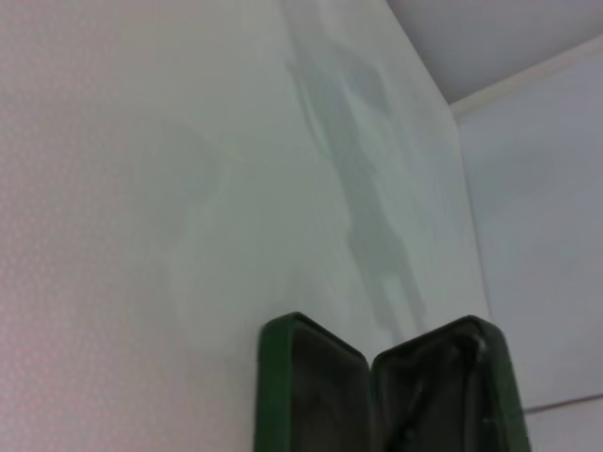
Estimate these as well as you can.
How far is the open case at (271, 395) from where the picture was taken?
About 200mm.
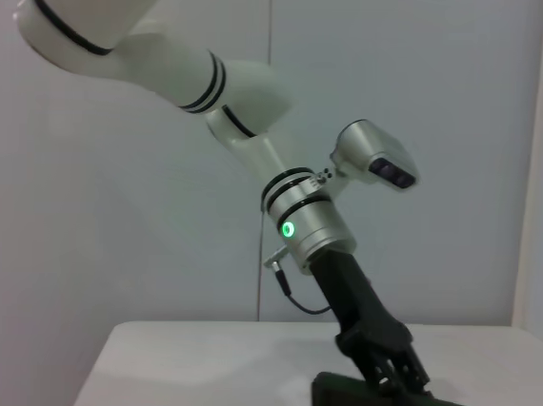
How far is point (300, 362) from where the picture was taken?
About 660mm.
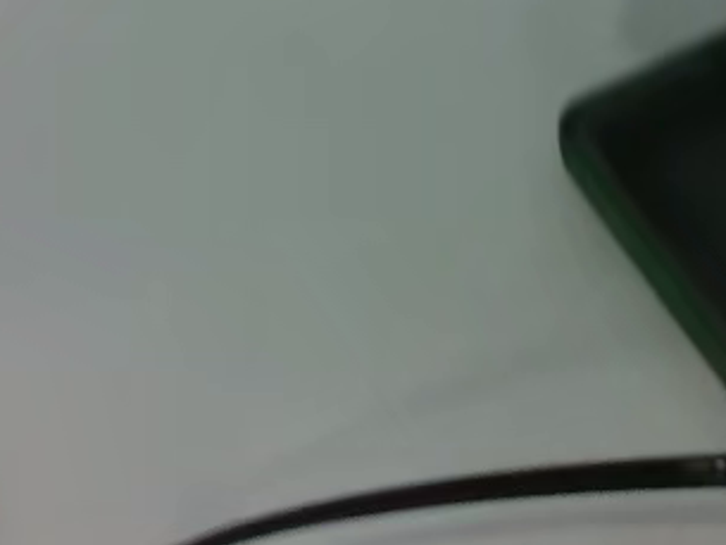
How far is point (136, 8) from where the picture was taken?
About 351mm.
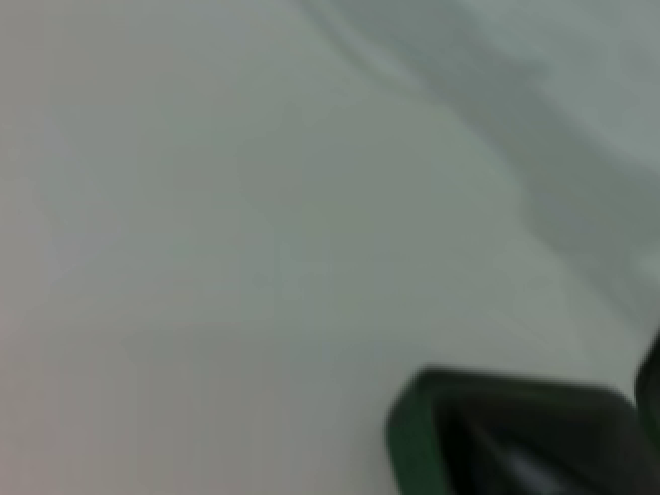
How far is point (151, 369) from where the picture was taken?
About 237mm.
